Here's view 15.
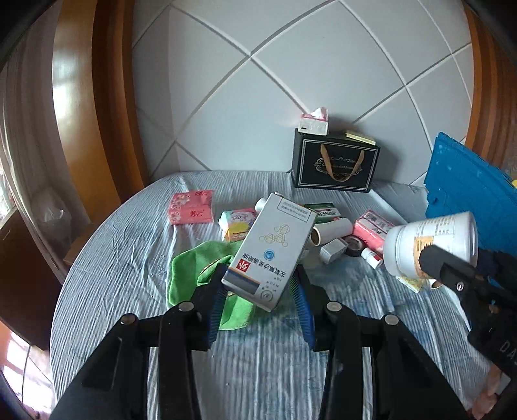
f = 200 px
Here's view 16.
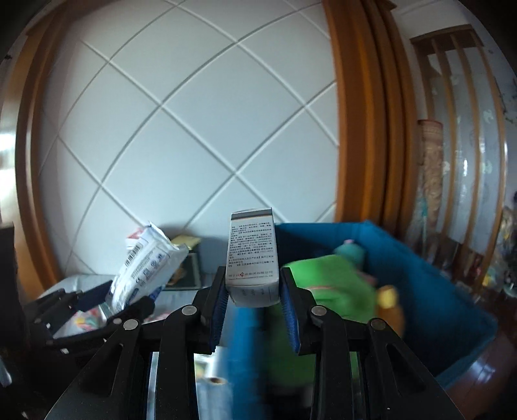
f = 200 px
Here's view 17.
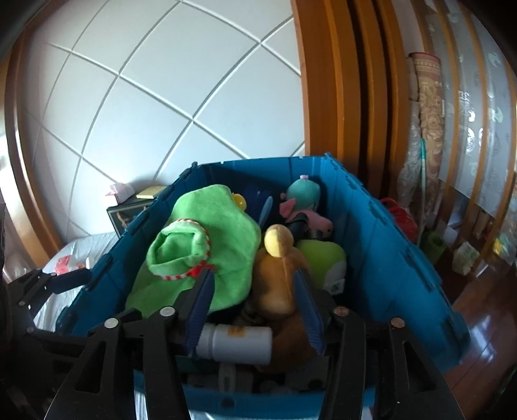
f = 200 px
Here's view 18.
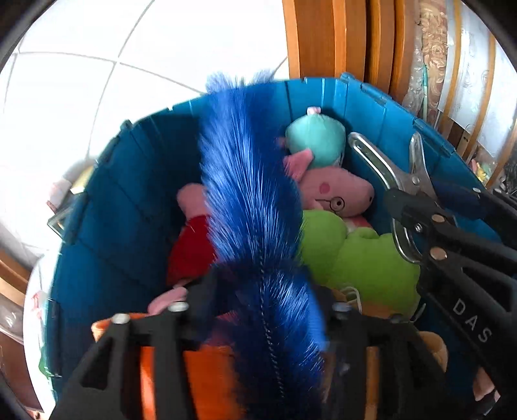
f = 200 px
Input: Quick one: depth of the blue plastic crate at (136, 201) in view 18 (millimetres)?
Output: 222 mm.
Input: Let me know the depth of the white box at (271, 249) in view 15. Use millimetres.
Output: 101 mm.
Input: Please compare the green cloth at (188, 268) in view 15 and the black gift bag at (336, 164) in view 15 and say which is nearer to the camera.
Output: The green cloth.
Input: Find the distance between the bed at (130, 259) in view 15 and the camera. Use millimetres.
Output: 388 mm.
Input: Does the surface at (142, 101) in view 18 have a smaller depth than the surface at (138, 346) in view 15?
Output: No.
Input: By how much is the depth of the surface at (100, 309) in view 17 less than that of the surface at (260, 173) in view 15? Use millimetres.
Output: 547 mm.
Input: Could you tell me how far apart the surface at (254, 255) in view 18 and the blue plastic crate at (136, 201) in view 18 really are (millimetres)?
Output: 195 mm.
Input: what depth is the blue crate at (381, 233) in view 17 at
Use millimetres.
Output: 233 mm.
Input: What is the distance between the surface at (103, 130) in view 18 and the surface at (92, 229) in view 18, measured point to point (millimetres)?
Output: 466 mm.
